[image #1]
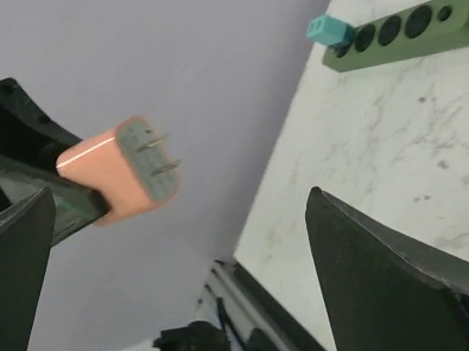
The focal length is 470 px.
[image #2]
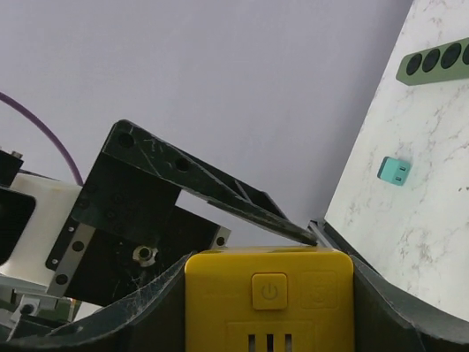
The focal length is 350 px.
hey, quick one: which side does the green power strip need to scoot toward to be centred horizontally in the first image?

left

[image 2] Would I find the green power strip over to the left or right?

right

